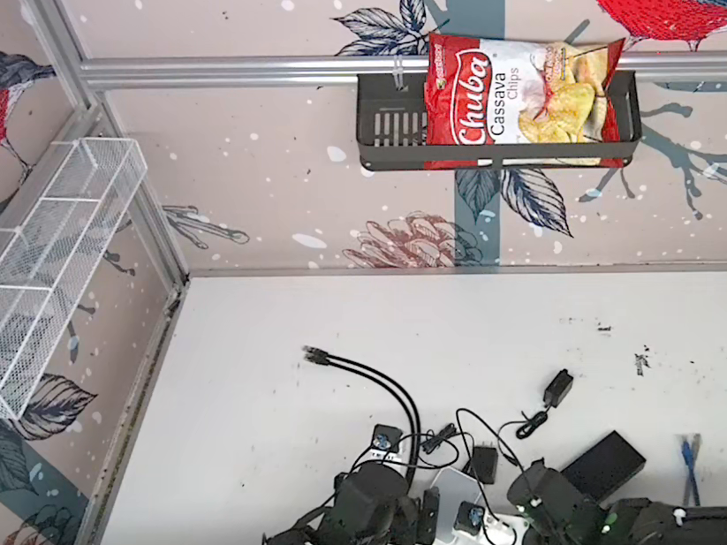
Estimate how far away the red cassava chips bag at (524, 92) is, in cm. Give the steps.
Actual size ~ 13.9 cm
Opposite edges: (523, 144), (524, 39)
Apparent size = sqrt((524 - 523)**2 + (144 - 39)**2) = 105 px
Focal length ~ 640 px
Distance = focal length * actual size / apparent size = 640 * 13.9 / 105 = 84.7 cm
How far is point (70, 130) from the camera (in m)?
0.942
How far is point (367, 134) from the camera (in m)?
0.963
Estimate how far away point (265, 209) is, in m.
1.190
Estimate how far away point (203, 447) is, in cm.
101.2
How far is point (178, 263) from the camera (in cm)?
125.8
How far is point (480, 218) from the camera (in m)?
1.224
